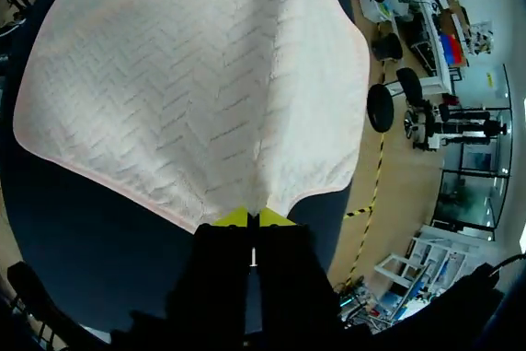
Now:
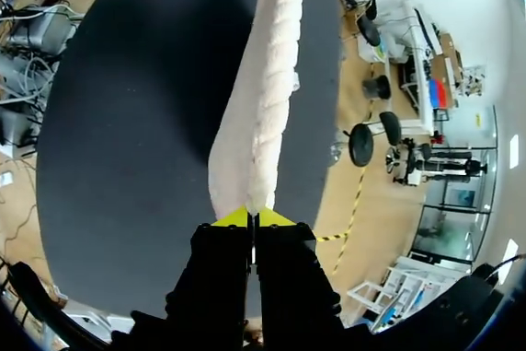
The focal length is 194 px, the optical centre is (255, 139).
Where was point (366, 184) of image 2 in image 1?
[387, 152]
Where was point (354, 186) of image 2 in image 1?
[375, 155]
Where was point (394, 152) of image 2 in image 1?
[411, 115]
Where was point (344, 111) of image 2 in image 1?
hidden
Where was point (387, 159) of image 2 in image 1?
[405, 124]
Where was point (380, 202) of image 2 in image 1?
[402, 169]
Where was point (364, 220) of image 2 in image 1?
[387, 190]
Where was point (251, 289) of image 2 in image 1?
hidden
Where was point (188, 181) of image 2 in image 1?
hidden
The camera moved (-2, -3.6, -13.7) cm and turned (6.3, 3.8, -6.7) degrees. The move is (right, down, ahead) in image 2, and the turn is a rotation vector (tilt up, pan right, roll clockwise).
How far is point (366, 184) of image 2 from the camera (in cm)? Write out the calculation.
Same point in image 1: (387, 152)
Lens distortion: too large to triangulate
Depth ≈ 179.2 cm
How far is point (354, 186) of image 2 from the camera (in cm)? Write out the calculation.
Same point in image 1: (375, 155)
Lens distortion: too large to triangulate
Depth ≈ 168.5 cm
